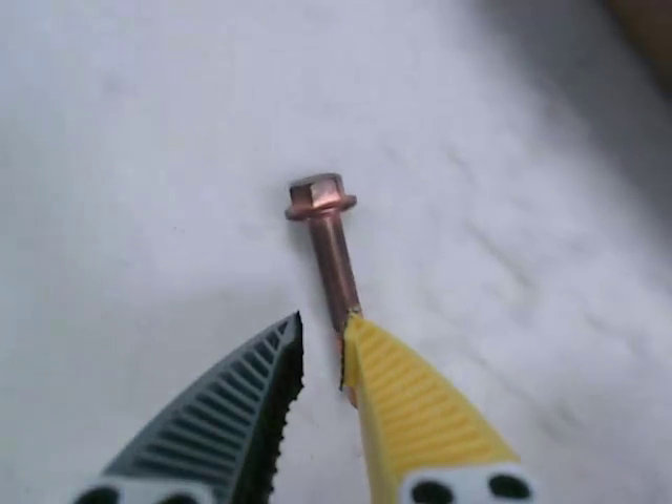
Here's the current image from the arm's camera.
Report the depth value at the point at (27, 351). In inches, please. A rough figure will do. 7 inches
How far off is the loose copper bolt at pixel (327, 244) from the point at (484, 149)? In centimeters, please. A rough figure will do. 5 centimeters
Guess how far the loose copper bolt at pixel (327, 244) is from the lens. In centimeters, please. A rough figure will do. 14 centimeters
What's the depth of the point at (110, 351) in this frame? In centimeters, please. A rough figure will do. 16 centimeters
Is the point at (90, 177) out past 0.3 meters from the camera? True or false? false
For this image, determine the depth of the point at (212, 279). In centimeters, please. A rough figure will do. 15 centimeters
